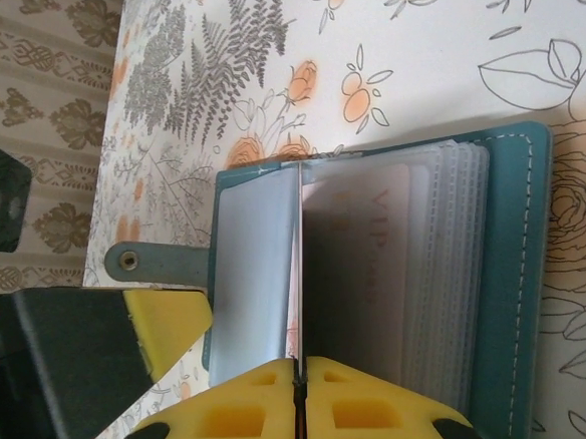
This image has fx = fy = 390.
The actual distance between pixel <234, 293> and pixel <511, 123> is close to 12.9 cm.
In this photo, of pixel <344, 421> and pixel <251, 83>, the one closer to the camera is pixel <344, 421>.
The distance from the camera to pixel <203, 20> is 27.1 cm.
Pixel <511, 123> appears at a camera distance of 9.9 cm.
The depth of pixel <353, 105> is 14.5 cm.
